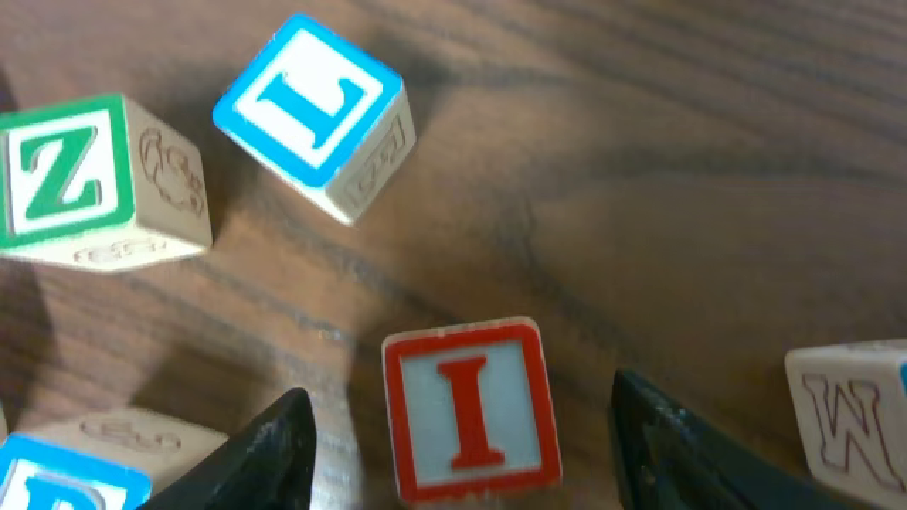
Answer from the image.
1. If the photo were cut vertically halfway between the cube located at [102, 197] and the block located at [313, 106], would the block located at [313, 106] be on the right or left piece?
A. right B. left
A
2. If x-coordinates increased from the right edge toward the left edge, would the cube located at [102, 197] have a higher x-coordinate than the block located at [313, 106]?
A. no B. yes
B
